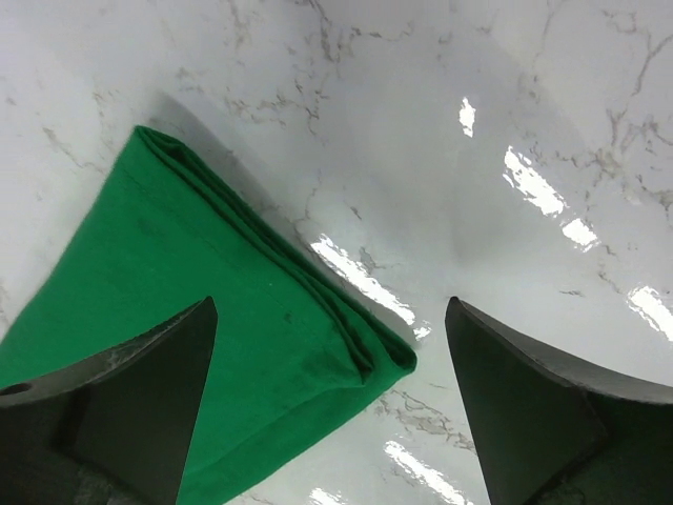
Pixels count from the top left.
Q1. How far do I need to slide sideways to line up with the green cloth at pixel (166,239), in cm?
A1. 7.0 cm to the left.

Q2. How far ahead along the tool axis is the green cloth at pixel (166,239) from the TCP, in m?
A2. Around 0.039 m.

